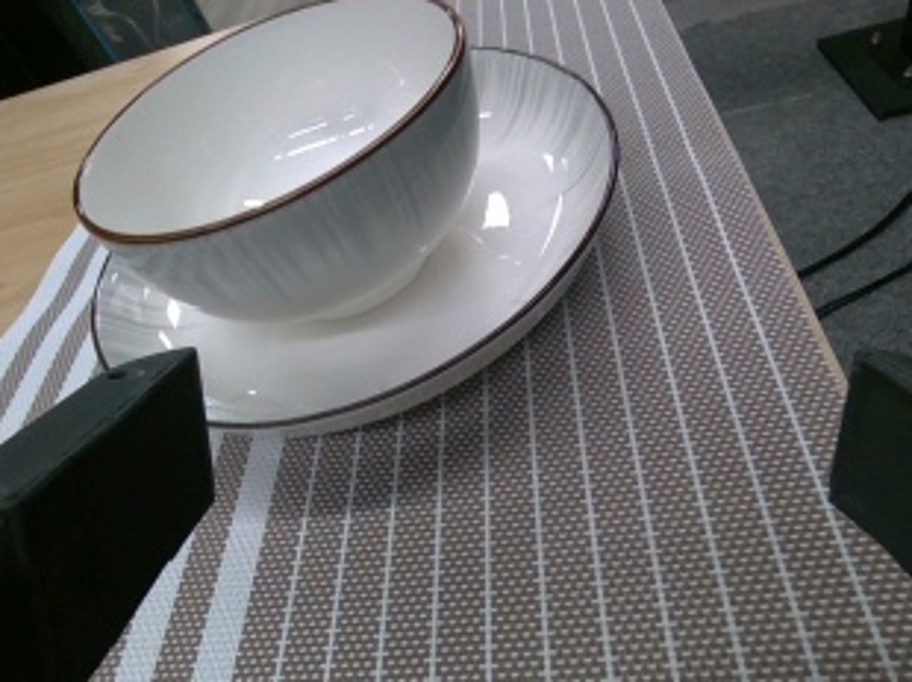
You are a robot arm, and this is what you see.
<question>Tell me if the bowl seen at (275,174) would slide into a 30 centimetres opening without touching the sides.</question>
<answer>Yes.</answer>
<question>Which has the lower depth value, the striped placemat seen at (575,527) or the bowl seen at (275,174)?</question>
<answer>The striped placemat.</answer>
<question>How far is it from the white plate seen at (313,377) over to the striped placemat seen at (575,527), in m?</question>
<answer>0.093 metres.</answer>
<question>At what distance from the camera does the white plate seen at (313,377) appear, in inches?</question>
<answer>7.9 inches.</answer>
